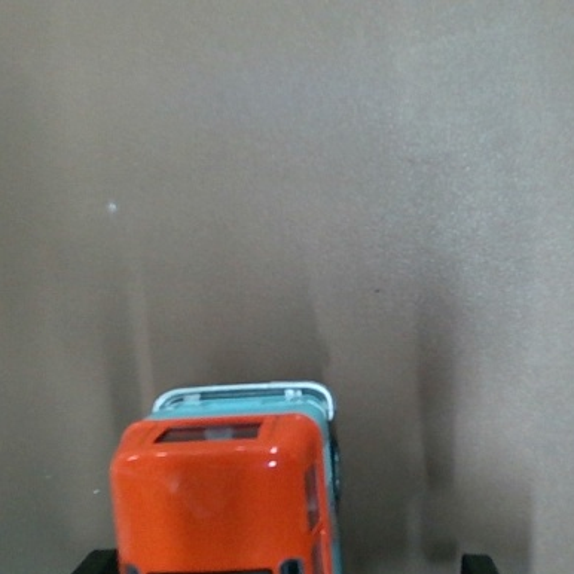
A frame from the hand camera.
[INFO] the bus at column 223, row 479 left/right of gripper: left
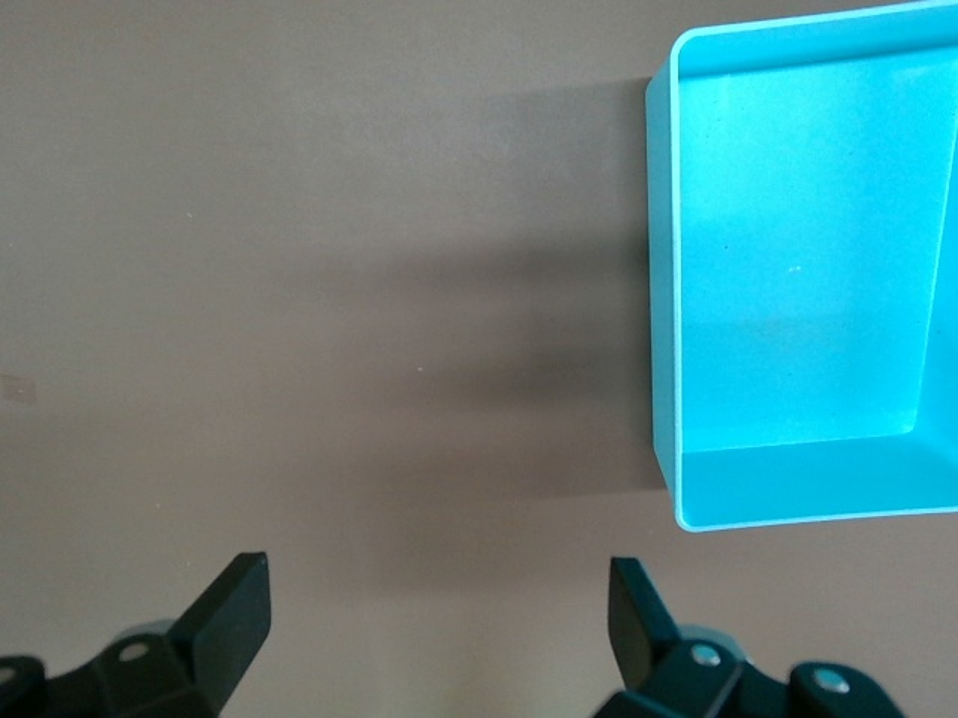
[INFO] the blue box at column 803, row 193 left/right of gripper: right
